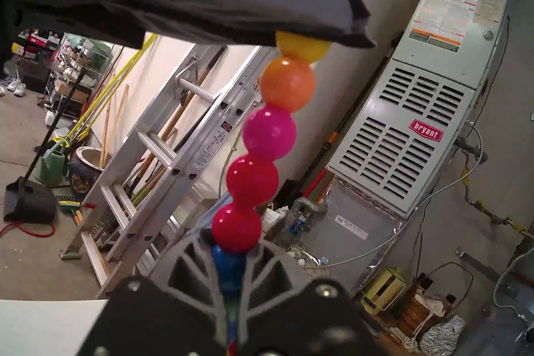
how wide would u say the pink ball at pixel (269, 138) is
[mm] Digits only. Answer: 21
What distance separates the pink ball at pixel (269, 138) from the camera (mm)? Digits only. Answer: 100
